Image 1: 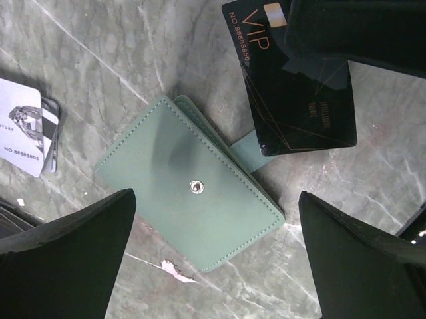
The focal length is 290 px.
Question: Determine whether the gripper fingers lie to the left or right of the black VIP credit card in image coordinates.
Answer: left

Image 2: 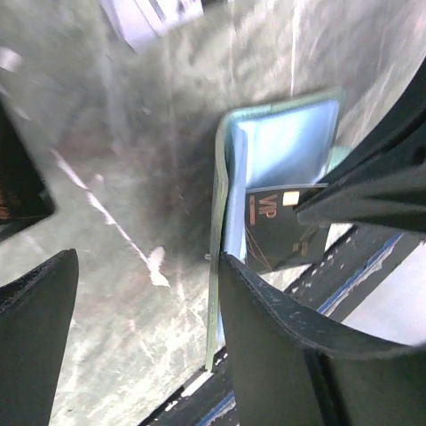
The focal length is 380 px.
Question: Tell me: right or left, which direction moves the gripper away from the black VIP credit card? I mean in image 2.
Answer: left

